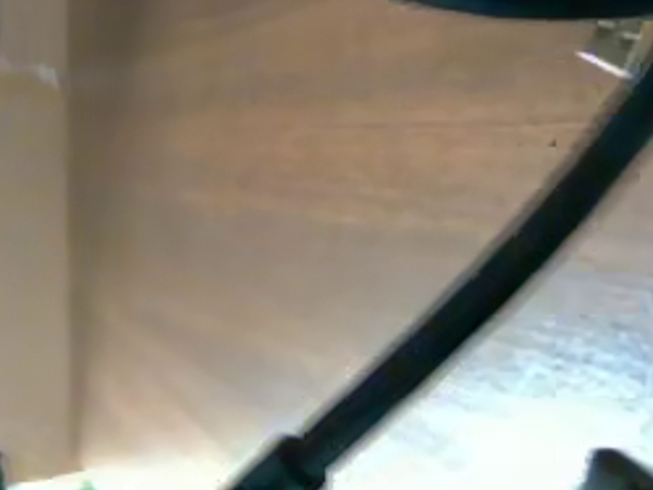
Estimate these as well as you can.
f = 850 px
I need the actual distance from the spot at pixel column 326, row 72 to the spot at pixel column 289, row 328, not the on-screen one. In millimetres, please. Roughly 129 millimetres.
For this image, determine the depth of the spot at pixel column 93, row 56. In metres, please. Roughly 0.744 metres.
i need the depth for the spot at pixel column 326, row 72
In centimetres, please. Roughly 38.0 centimetres.
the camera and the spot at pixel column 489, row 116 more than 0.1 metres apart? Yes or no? Yes.
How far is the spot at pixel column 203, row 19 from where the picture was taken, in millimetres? Roughly 508 millimetres.
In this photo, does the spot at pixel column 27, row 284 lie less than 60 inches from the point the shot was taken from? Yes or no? Yes.
